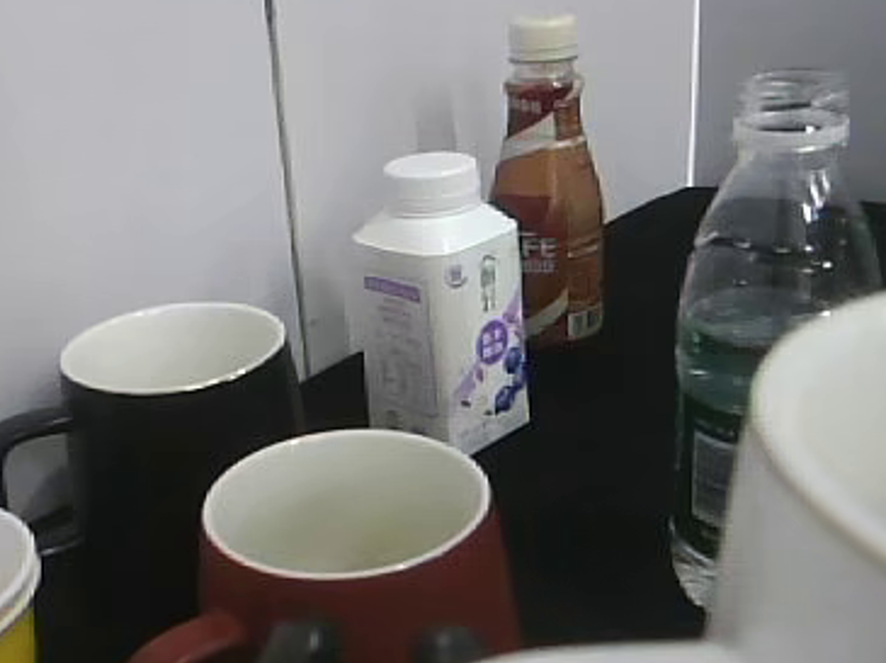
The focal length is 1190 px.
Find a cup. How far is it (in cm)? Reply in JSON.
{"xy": [362, 530], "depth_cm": 35.8}
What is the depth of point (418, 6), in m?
0.607
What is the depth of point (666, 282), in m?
0.683
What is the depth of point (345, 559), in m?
0.361
